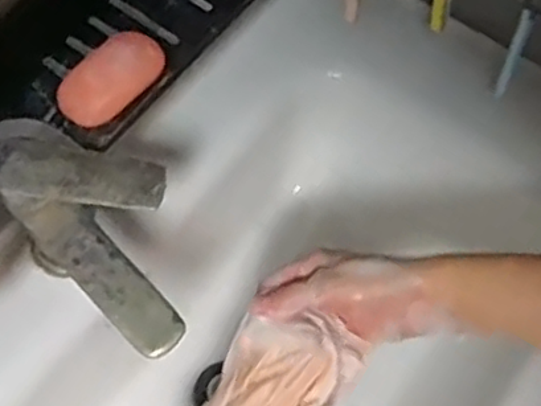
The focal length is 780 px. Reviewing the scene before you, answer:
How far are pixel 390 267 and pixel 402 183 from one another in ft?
1.034

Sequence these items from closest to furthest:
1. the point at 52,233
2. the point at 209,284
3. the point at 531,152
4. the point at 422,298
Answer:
1. the point at 422,298
2. the point at 52,233
3. the point at 531,152
4. the point at 209,284

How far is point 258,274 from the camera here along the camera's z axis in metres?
0.830

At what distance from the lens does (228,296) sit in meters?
0.825

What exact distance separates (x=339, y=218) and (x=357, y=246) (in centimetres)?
3.5

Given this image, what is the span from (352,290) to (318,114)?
33.7 cm

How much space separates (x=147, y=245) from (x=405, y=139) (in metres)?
0.276

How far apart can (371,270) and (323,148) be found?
1.065 feet

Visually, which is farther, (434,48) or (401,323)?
(434,48)

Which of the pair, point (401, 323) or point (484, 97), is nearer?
point (401, 323)

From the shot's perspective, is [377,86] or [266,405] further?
[377,86]

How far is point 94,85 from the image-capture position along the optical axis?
559mm

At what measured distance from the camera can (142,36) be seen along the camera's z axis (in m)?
0.568

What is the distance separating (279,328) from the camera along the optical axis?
49.9cm

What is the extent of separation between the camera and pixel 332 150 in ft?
2.624

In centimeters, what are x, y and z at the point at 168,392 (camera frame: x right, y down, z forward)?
(-10.2, 19.1, 80.3)

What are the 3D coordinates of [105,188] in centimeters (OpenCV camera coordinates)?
(-10.9, -1.0, 52.0)

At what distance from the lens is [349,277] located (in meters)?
0.489

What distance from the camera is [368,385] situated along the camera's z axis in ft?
2.527

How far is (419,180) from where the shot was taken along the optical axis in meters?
0.786

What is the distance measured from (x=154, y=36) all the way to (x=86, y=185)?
0.141m

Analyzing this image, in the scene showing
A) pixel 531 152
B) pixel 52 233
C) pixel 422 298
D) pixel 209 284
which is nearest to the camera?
pixel 422 298

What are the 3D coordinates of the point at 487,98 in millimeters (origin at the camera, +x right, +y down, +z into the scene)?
(211, -101, 745)
